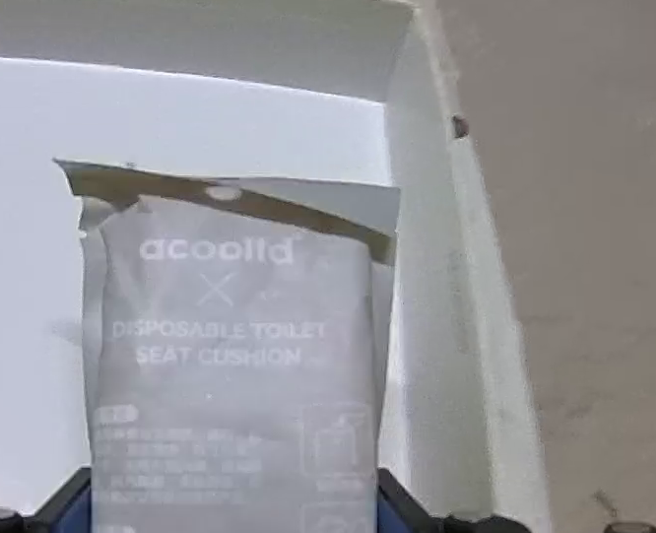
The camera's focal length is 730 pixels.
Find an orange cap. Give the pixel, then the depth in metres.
This photo doesn't show any orange cap.

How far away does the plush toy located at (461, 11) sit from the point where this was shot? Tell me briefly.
This photo doesn't show any plush toy.

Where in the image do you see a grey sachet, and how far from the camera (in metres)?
(239, 408), 0.123 m

